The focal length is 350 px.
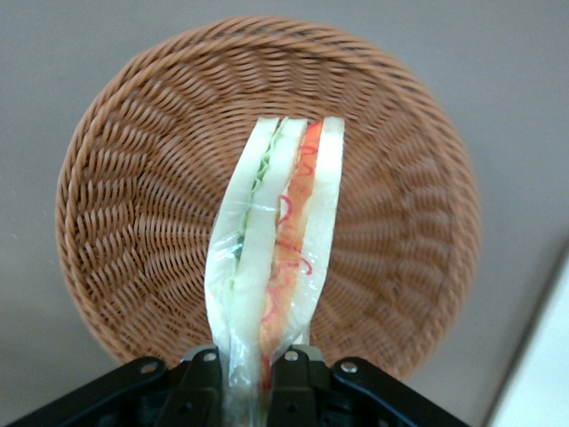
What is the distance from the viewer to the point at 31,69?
26.7 centimetres

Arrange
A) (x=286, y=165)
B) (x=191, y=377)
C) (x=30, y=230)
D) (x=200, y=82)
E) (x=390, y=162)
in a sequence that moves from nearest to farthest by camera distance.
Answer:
(x=191, y=377) → (x=286, y=165) → (x=200, y=82) → (x=390, y=162) → (x=30, y=230)

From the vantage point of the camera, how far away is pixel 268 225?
13.7cm

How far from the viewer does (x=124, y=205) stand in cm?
27.1

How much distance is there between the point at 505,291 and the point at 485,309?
23 mm

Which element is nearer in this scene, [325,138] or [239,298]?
[239,298]

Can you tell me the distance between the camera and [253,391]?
0.113m

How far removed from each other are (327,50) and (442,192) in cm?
12.1

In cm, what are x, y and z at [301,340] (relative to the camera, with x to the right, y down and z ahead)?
(0.5, 4.4, 12.5)

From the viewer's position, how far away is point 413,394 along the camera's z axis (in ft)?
0.317

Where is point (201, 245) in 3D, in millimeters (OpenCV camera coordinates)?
(-71, 22, 286)

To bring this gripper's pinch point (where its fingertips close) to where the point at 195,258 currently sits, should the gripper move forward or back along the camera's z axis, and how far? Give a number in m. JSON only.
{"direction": "forward", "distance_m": 0.124}

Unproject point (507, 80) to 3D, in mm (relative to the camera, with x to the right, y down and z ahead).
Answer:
(171, -107, 266)

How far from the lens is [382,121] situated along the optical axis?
0.241 m

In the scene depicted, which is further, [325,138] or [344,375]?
[325,138]

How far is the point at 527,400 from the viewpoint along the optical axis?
0.326m

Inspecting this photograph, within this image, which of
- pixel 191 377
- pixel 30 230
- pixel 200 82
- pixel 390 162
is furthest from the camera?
pixel 30 230

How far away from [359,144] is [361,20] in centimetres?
9.2

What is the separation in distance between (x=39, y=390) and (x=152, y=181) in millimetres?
244

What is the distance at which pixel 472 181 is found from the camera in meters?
0.224

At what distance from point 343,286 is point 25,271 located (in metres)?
0.281

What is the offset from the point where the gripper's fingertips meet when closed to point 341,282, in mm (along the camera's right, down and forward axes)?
(58, 2, 126)

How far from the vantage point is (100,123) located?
0.221 m

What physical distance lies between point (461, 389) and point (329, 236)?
0.289 metres

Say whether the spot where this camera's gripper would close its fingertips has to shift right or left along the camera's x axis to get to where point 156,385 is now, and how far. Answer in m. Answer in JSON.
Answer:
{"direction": "left", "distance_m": 0.028}

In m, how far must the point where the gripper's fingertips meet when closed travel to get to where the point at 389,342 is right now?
0.149
